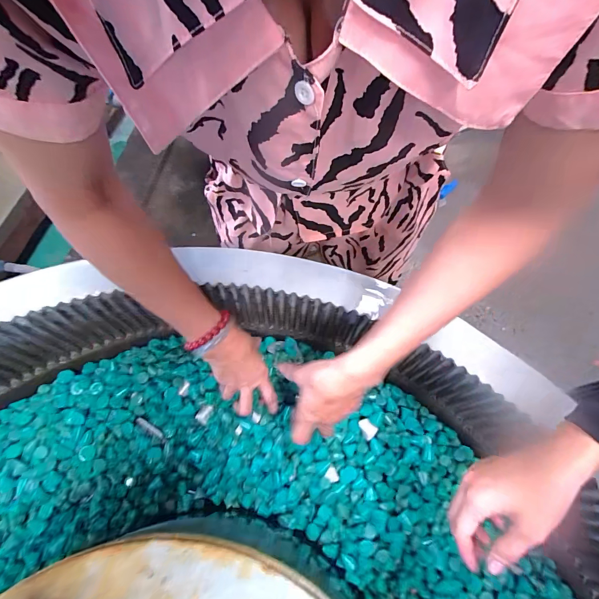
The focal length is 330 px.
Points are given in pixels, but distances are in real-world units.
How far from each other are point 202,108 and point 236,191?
25.1 centimetres

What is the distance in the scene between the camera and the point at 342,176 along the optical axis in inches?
10.76

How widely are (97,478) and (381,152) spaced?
53.5 cm

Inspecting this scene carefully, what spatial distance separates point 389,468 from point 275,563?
0.22 metres

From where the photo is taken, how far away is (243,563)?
287 millimetres

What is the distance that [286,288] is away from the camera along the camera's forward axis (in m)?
0.42

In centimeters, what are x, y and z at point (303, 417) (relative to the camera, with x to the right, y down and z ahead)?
(0.5, 13.4, 37.1)

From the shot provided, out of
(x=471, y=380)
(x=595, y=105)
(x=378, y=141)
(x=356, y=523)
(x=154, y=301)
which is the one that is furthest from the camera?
(x=356, y=523)

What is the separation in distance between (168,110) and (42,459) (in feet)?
1.63

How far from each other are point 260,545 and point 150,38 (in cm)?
54.4

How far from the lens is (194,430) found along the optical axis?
0.48 metres

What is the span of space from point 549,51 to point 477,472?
0.32 m

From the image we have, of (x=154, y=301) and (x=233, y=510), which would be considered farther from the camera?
(x=233, y=510)

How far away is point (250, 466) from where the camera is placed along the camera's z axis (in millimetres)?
481

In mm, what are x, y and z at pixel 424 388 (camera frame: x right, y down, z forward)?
(185, 132, 486)

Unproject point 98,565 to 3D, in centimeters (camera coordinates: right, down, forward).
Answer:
(-16.7, 22.1, 27.3)

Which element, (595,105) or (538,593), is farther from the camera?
(538,593)

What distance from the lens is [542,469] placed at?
0.28 m

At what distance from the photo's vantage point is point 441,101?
0.515 feet

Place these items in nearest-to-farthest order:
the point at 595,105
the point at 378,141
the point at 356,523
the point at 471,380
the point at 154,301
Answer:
the point at 595,105 < the point at 378,141 < the point at 154,301 < the point at 471,380 < the point at 356,523

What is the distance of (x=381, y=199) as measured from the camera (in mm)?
405

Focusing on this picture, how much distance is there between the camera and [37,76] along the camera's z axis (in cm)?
18.0
